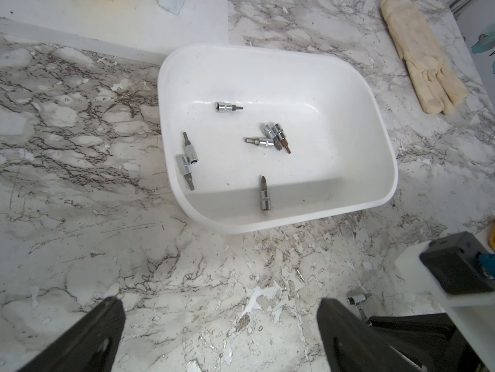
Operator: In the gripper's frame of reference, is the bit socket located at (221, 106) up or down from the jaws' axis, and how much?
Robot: Up 0.059 m
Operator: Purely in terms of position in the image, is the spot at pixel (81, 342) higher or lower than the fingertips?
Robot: Lower
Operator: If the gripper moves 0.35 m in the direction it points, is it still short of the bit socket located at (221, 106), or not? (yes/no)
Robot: No
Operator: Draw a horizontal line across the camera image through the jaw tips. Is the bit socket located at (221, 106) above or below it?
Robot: Above
